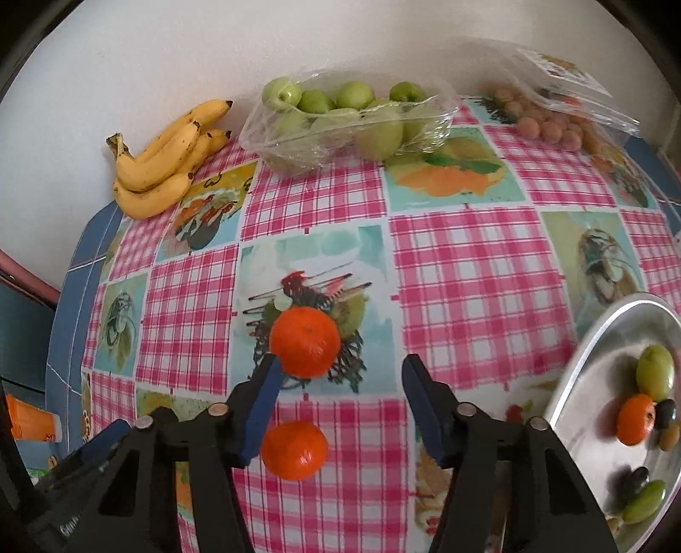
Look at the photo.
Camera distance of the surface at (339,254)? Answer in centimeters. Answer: Roughly 18.1 cm.
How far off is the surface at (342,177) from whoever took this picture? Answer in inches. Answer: Depth: 8.2 in.
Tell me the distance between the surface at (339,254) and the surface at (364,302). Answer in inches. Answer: Approximately 1.6 in.
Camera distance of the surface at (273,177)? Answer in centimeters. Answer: Depth: 23.7 cm.
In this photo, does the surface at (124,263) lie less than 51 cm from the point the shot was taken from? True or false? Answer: true
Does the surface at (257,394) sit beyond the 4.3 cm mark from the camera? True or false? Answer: true
